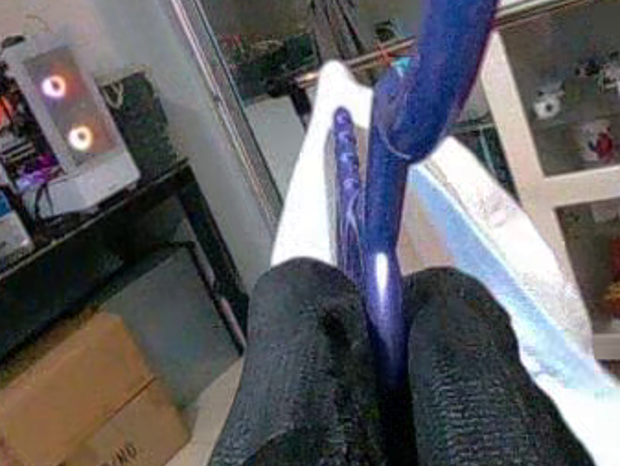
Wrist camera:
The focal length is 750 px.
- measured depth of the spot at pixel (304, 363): 0.07 m
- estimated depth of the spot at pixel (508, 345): 0.08 m
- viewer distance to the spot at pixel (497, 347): 0.08 m
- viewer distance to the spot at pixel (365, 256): 0.09 m
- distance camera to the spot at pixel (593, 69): 1.31 m
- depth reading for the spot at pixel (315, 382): 0.07 m
